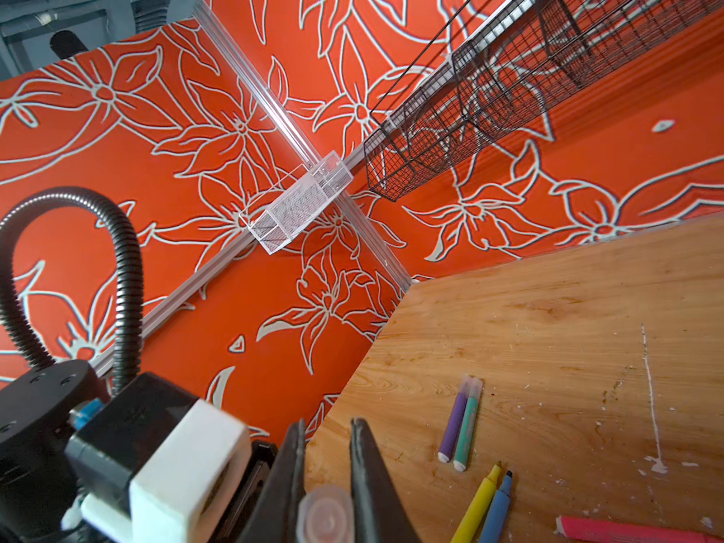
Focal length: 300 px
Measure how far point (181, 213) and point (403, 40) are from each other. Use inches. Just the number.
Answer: 22.7
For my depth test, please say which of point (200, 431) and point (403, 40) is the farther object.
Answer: point (403, 40)
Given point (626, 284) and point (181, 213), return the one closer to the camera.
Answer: point (626, 284)
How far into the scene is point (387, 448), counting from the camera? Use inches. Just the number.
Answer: 21.1
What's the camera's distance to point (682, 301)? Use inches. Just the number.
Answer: 16.5
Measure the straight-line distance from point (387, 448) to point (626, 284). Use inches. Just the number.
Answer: 17.1
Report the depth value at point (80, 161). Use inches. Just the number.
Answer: 22.2
